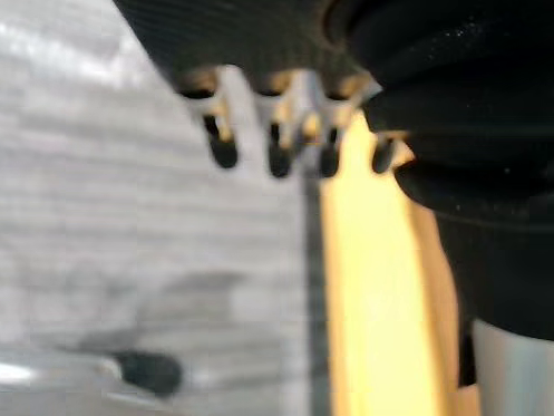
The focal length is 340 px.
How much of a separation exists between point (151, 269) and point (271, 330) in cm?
23.6

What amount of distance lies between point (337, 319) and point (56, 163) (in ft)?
1.641

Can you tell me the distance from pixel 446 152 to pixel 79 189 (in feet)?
1.978

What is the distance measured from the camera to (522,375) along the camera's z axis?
6.0 centimetres

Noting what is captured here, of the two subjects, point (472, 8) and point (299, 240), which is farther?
point (299, 240)

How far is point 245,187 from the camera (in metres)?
0.683

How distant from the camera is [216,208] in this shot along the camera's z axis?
2.102 ft

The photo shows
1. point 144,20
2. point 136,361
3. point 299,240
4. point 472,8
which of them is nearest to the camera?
point 472,8

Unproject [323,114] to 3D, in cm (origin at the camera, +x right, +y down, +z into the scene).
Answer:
(1.8, -3.5, 13.1)

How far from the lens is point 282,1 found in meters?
0.070

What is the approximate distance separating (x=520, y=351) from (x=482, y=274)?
0.053 feet

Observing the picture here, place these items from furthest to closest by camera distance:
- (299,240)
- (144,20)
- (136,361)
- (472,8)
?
(299,240), (136,361), (144,20), (472,8)

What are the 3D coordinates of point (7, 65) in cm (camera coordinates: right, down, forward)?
(-43.1, -22.6, 58.0)

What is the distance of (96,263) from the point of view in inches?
20.64

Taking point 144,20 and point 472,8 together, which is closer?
point 472,8

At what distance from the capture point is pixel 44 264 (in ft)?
1.632

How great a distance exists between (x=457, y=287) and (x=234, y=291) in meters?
0.555

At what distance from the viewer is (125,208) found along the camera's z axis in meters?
0.573

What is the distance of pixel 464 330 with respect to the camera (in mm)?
70

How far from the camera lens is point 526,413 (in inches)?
2.40

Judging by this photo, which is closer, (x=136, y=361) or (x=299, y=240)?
(x=136, y=361)

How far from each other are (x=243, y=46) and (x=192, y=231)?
543 mm

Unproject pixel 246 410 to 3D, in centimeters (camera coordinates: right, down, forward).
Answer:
(-5.0, 33.7, 53.0)
